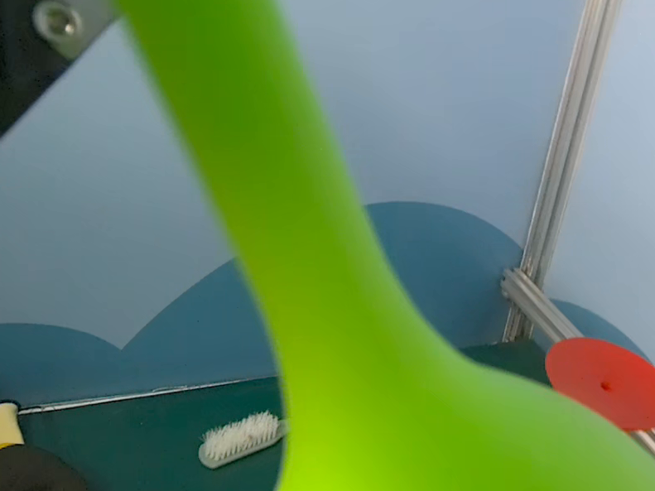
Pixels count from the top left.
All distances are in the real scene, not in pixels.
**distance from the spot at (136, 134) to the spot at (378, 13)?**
about 283 mm

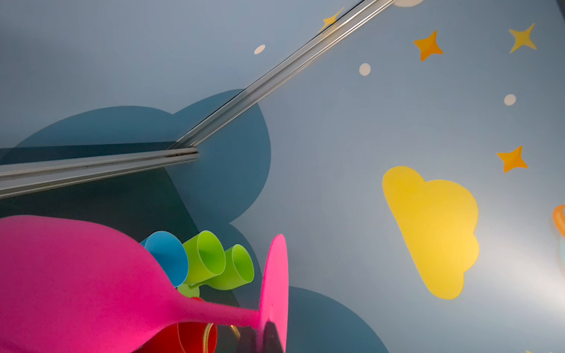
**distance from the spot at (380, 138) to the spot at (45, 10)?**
about 638 mm

